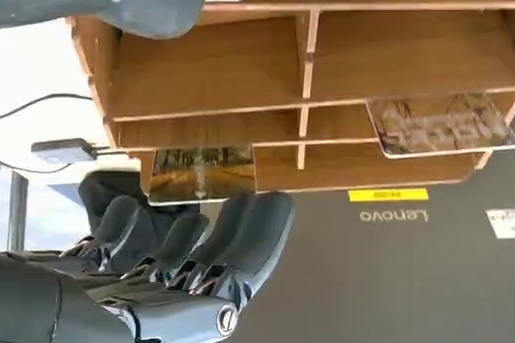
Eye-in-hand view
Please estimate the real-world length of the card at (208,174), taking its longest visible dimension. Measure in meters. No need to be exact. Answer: My estimate is 0.05 metres.
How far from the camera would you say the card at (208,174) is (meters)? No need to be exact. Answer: I'd say 0.22 metres.
